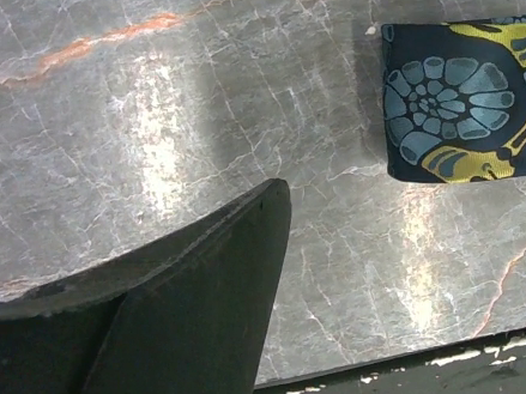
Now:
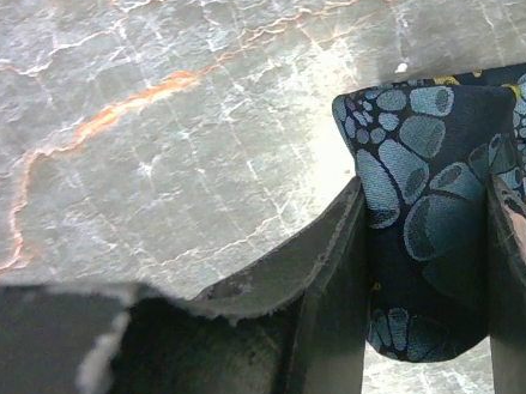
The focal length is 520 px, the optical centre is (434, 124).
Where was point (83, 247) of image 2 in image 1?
[34, 181]
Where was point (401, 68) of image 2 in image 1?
[371, 31]
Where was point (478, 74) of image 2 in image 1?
hidden
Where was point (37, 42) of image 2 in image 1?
out of view
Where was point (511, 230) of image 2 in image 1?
on the gripper
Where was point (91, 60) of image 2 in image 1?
out of view
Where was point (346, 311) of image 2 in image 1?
on the gripper
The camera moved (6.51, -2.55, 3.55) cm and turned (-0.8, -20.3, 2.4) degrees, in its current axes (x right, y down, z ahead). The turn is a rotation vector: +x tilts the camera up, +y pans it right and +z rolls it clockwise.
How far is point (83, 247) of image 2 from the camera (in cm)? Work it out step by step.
In image 1: (34, 181)
Lens distortion: too large to triangulate
Estimated depth ≈ 20.6 cm
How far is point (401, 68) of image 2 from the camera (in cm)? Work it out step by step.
In image 1: (371, 31)
Lens distortion: small
Without the rotation = (371, 31) rotated by (0.8, 20.3, -2.4) degrees = (554, 20)
Parallax in x = 554 - 401 = 153 px
Pixels from centre = 554 - 434 = 120 px
Depth = (focal length * move right - pixels from centre * move ahead) / parallax = (520 * 6.51 - 120 * 3.55) / 153 = (3385.2 - 426) / 153 = 2959.2 / 153 = 19.3 cm
